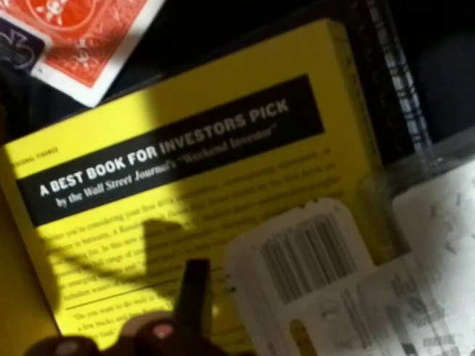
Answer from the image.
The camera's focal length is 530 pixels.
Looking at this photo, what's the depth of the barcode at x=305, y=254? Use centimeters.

about 18.6 cm

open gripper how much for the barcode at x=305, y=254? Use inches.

about 1.1 in

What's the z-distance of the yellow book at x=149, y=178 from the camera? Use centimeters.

about 19.5 cm

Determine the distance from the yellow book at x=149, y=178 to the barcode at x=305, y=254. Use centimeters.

about 6.3 cm

